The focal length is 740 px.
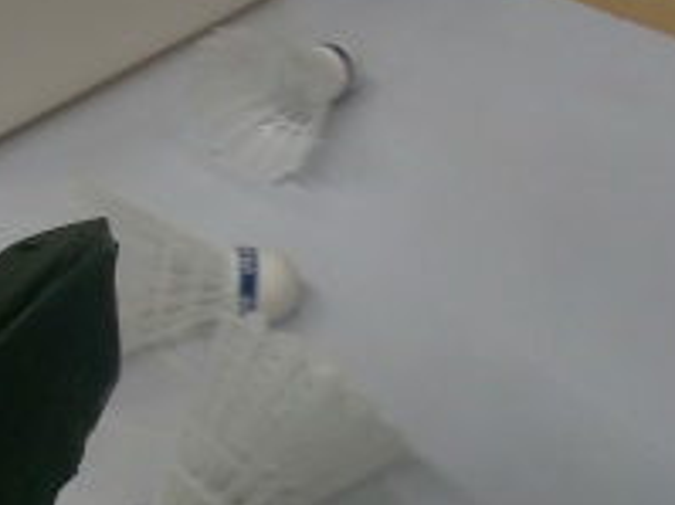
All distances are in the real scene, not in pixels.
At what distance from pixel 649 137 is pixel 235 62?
0.607ft

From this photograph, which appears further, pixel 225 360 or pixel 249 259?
pixel 249 259

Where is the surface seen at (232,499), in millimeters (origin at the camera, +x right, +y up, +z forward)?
(-26, -61, 186)

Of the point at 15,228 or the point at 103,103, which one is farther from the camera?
the point at 103,103

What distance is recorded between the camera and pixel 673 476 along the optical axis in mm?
217

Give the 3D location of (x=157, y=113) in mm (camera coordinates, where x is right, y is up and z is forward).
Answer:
(-84, 65, 345)

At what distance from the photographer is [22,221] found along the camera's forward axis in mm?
299

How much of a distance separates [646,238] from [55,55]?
0.26 m

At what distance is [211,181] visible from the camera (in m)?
0.31

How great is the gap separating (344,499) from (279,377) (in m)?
0.06

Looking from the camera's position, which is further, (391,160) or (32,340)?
(391,160)

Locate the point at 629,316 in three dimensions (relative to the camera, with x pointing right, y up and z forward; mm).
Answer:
(102, -22, 256)

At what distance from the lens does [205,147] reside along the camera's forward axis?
0.33 metres

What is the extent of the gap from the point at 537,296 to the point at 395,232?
60 mm

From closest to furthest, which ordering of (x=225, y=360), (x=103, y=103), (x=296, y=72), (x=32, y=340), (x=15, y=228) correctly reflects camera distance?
(x=32, y=340), (x=225, y=360), (x=15, y=228), (x=296, y=72), (x=103, y=103)

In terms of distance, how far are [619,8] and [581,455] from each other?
314 mm

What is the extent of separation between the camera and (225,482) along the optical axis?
0.19m

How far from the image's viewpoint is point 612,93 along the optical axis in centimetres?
34.4

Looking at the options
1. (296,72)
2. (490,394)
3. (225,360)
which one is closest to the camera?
(225,360)

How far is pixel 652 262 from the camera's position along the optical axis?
0.894 ft

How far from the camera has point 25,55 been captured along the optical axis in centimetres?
31.1

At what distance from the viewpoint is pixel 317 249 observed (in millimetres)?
284

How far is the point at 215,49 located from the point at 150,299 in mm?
141
